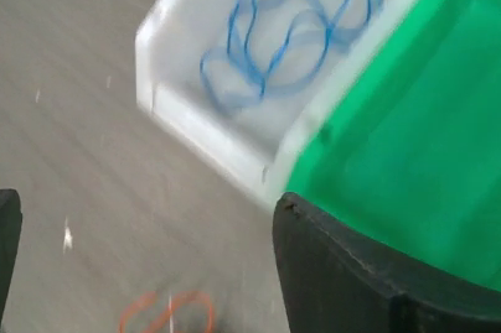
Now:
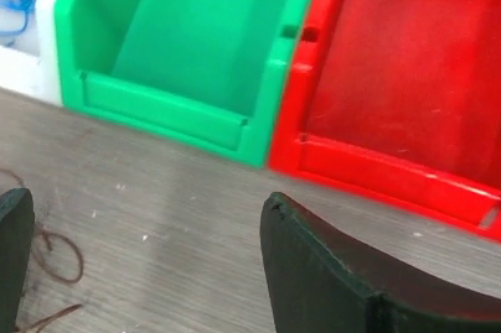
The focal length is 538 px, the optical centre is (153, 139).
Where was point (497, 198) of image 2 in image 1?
out of view
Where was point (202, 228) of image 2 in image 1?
out of view
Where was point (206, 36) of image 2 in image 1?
[444, 182]
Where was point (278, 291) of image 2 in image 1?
on the gripper
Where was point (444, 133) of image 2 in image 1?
out of view
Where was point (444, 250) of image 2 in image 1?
out of view
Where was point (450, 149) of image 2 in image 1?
out of view
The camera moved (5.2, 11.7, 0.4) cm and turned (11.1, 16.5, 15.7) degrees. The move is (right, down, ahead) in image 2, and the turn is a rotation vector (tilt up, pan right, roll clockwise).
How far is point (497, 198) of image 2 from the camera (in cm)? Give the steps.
Same point in image 1: out of view, so can't triangulate
Estimated depth ≈ 23.8 cm
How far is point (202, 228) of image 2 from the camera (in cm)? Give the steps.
Same point in image 1: out of view, so can't triangulate
Estimated depth ≈ 31.1 cm
